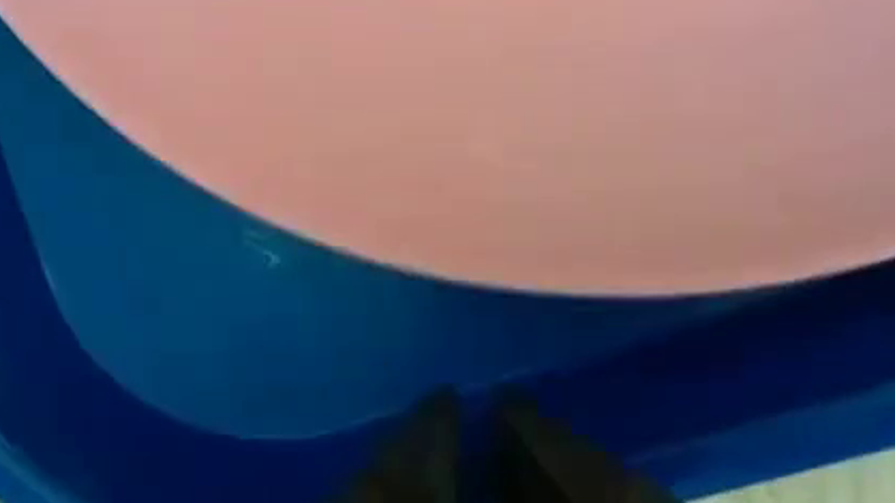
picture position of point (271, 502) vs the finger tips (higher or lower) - lower
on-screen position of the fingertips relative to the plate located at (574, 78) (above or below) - below
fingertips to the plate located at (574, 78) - 58 mm
